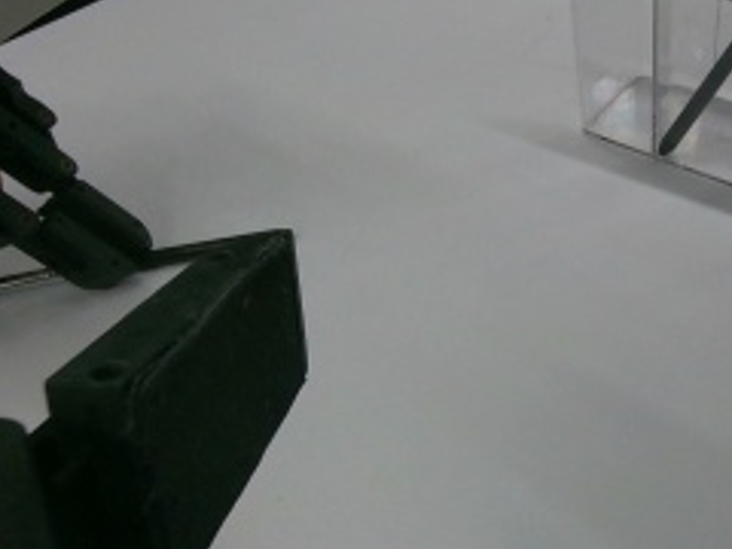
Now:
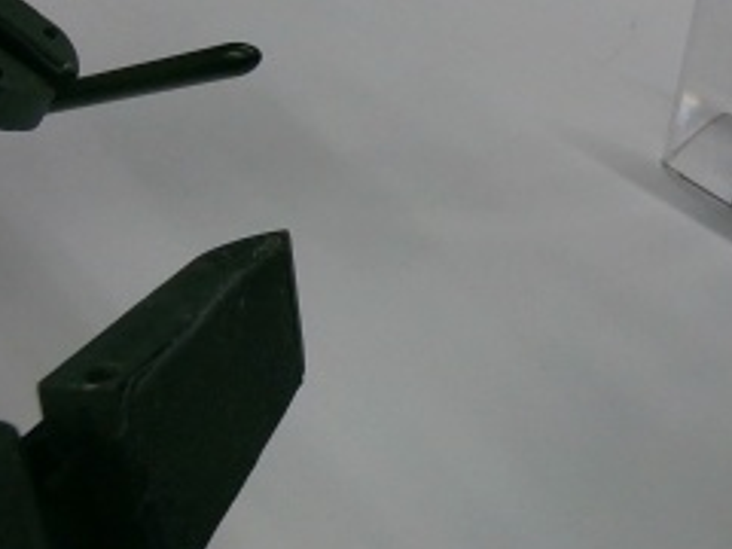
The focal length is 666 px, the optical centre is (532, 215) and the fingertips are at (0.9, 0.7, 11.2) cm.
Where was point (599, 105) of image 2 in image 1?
[520, 93]
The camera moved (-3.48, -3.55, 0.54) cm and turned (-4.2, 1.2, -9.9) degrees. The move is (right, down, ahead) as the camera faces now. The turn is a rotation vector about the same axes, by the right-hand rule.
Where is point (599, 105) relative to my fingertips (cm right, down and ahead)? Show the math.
In image 1: (520, 93)
Lens distortion: small
Corrected for the turn = (520, 93) rotated by (4.2, -1.2, 9.9) degrees = (532, 40)
Parallax in x = 532 - 599 = -67 px
Pixels from centre = 532 - 532 = 0 px
Depth = (focal length * move right - pixels from centre * move ahead) / parallax = (666 * (-3.48) - 0 * 0.54) / (-67) = (-2317.68 - 0) / (-67) = -2317.68 / (-67) = 34.6 cm
Right of the camera = (x - centre x) * depth / focal length = (599 - 532) * 34.6 / 666 = 3.5 cm
Down from the camera = (y - centre y) * depth / focal length = (105 - 215) * 34.6 / 666 = -5.7 cm
From the fingertips = (right, down, depth) - fingertips = (3.5, -5.7, 34.6) - (0.9, 0.7, 11.2) = (2.6, -6.4, 23.4) cm
Between the fingers? no
